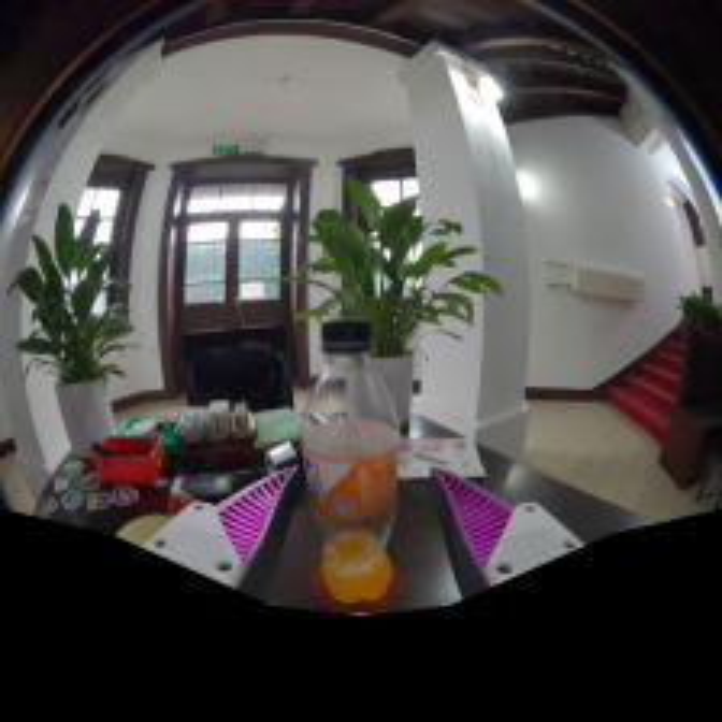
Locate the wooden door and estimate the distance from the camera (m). (236, 259), 3.4 m
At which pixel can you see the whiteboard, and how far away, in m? not in this picture
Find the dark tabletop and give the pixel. (549, 491)
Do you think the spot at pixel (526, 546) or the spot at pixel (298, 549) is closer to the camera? spot at pixel (526, 546)
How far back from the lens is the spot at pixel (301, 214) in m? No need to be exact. 3.4
